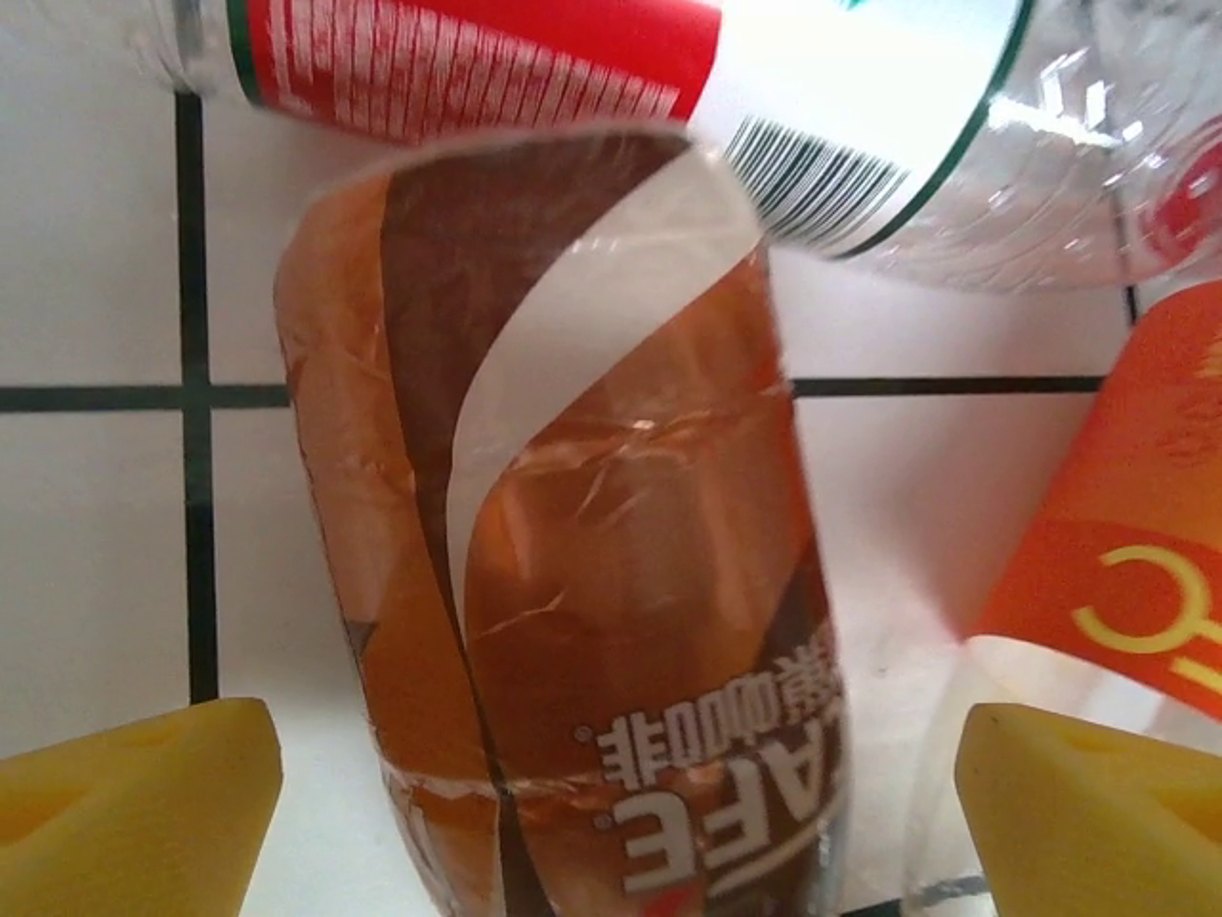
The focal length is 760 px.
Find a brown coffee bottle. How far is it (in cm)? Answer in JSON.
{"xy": [573, 518], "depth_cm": 6.9}
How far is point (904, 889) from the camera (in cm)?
14.3
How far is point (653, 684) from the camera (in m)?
0.07
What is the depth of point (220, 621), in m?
0.11
